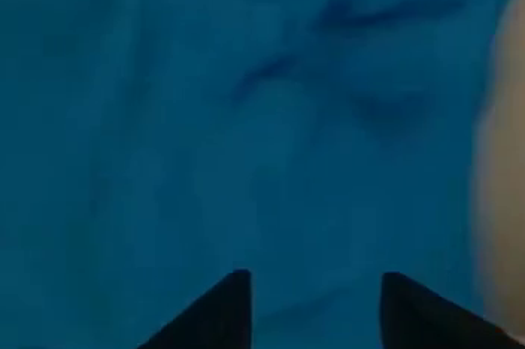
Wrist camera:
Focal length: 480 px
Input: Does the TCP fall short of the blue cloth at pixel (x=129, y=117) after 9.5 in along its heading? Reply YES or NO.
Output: NO
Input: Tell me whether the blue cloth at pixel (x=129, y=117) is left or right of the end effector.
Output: left
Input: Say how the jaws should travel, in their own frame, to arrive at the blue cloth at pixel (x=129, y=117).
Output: left by 2.9 in / up by 1.0 in / forward by 4.0 in
